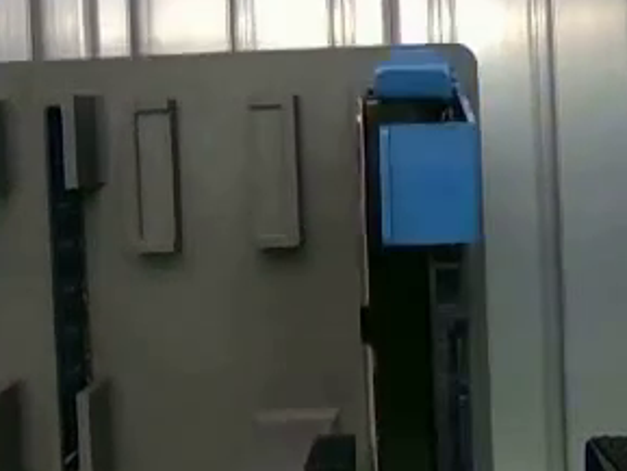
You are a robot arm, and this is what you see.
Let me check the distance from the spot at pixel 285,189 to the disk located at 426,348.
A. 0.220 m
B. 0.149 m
B
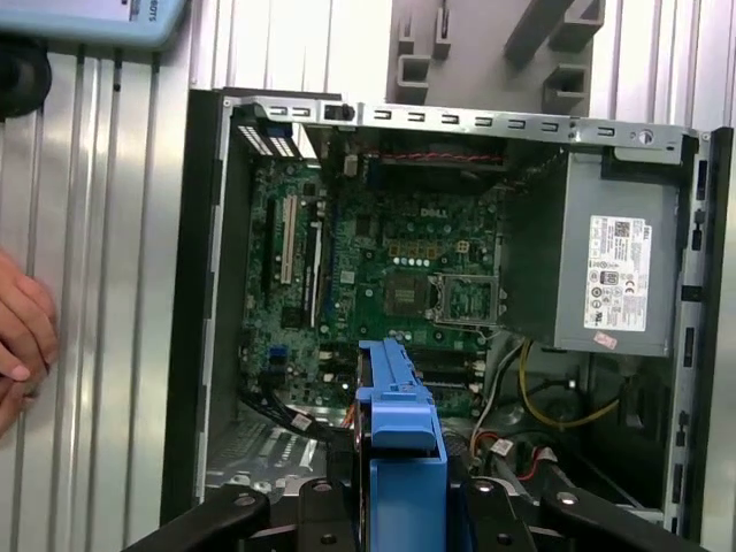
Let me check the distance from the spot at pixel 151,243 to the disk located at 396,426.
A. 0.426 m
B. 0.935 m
A
